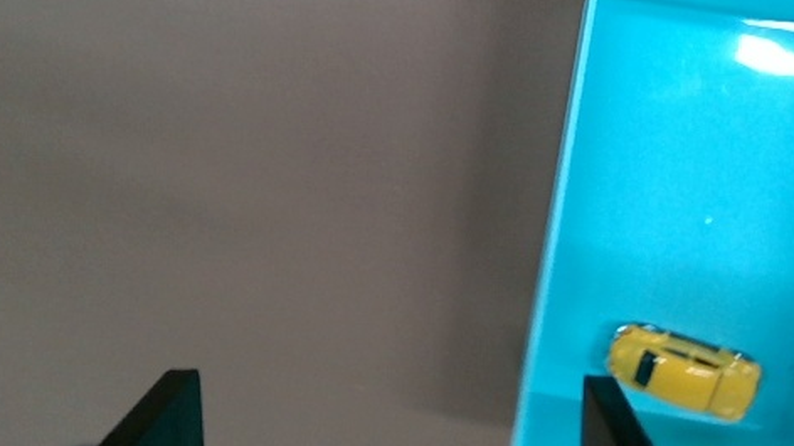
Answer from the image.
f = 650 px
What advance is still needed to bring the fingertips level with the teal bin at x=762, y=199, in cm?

29.2 centimetres or so.

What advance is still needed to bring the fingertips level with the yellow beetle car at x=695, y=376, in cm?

26.7 centimetres or so.

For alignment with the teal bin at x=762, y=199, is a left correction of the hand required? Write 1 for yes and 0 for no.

0

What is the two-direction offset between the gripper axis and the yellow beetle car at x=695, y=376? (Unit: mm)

Move the gripper 189 millimetres to the right and 126 millimetres down.

